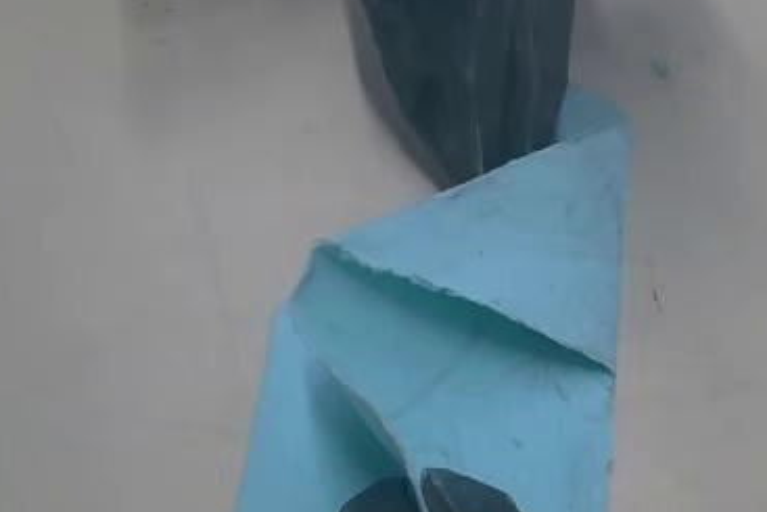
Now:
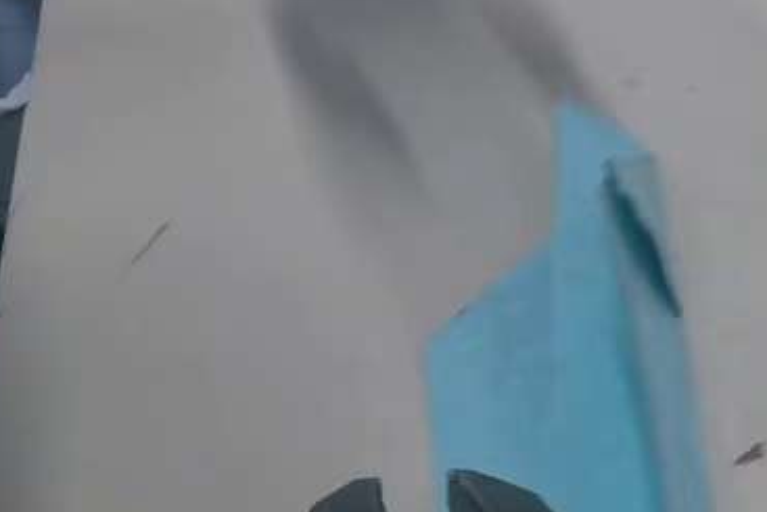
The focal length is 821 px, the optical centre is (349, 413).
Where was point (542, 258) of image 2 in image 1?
moved
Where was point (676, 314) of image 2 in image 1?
moved
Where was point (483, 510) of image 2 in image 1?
on the gripper
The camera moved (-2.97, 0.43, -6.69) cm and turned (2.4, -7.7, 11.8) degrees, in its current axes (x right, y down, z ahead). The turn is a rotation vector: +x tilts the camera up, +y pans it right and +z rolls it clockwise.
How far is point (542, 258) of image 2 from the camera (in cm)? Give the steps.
Same point in image 1: it moved, so can't triangulate
Depth by eye ≈ 18.4 cm
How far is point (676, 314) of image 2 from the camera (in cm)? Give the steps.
Same point in image 1: it moved, so can't triangulate
Depth by eye ≈ 17.5 cm
